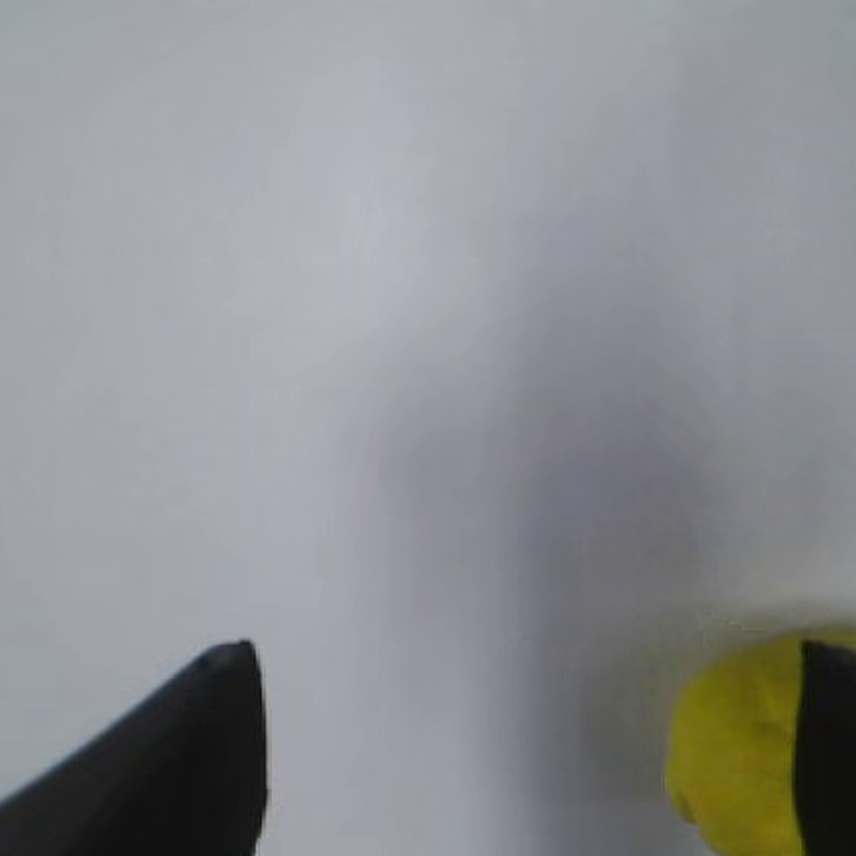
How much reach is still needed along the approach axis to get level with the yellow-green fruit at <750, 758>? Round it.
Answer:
About 12 centimeters along the axis.
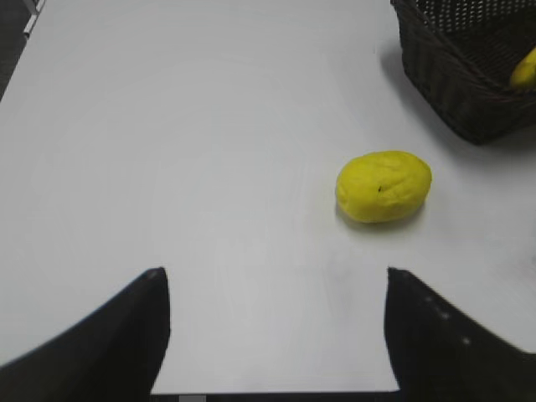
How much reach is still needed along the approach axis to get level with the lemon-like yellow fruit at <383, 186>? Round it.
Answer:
About 22 centimeters along the axis.
